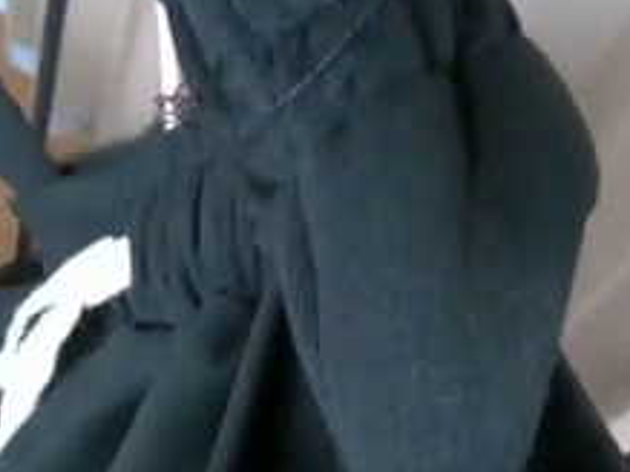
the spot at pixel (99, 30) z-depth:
1.36 m
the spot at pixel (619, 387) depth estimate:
0.92 m
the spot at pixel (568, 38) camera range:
0.79 m
